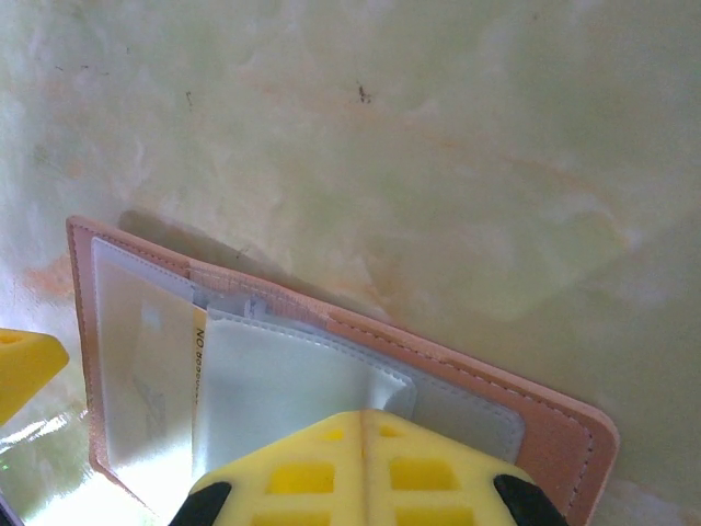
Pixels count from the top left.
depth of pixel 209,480 2.5 inches
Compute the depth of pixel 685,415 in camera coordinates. 2.6 inches
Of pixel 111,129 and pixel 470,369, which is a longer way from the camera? Pixel 111,129
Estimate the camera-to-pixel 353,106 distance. 3.4 inches
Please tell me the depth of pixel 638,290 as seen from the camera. 2.6 inches
